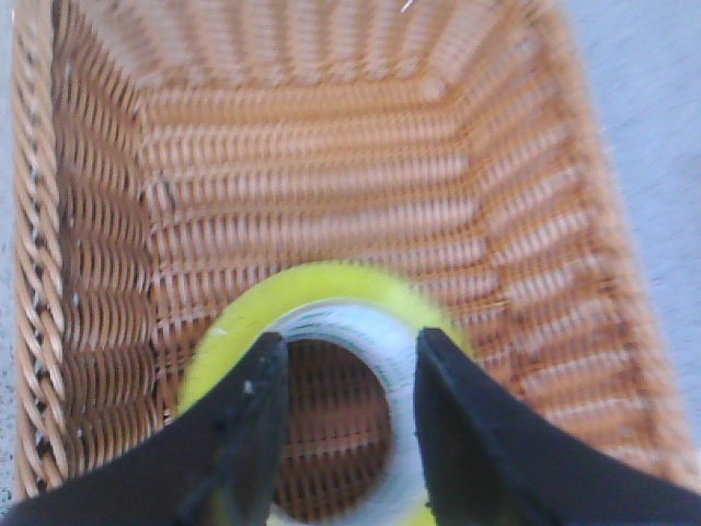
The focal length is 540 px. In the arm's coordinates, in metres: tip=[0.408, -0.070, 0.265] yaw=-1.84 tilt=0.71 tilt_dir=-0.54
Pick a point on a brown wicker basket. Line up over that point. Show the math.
Brown wicker basket: pixel (213, 145)
Where the gripper would land: (269, 407)
Gap right in the picture ≈ -0.038 m
Gap up in the picture ≈ 0.125 m
Picture right, in the arm's axes = (cos(yaw), sin(yaw)) = (cos(-1.84), sin(-1.84)) = (-0.266, -0.964)
Picture up, in the arm's axes = (-sin(yaw), cos(yaw)) = (0.964, -0.266)
Move = gap right · picture right + gap up · picture up = -0.038 · (-0.266, -0.964) + 0.125 · (0.964, -0.266) = (0.131, 0.003) m
New position = tip + move = (0.408, -0.070) + (0.131, 0.003) = (0.539, -0.067) m
Length of the move = √(0.131² + 0.003²) = 0.131 m
Already lined up (within 0.02 m)? 0.131 ≥ 0.02, so no
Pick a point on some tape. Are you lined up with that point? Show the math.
Tape: pixel (356, 307)
Where the gripper would land: (269, 407)
Gap right in the picture ≈ 0.024 m
Gap up in the picture ≈ 0.037 m
Picture right, in the arm's axes = (cos(yaw), sin(yaw)) = (cos(-1.84), sin(-1.84)) = (-0.266, -0.964)
Picture up, in the arm's axes = (-sin(yaw), cos(yaw)) = (0.964, -0.266)
Move = gap right · picture right + gap up · picture up = 0.024 · (-0.266, -0.964) + 0.037 · (0.964, -0.266) = (0.029, -0.033) m
New position = tip + move = (0.408, -0.070) + (0.029, -0.033) = (0.437, -0.103) m
Length of the move = √(0.029² + (-0.033)²) = 0.044 m
Lined up (within 0.02 m)? 0.044 ≥ 0.02, so no
